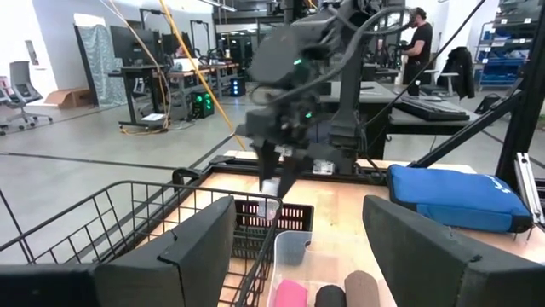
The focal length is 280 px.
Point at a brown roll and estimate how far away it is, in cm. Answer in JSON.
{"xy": [360, 282], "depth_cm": 33.1}
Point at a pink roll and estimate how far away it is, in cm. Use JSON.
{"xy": [292, 288], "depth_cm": 33.3}
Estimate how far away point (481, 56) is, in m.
4.676
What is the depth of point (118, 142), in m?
3.589
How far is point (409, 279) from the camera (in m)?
0.077
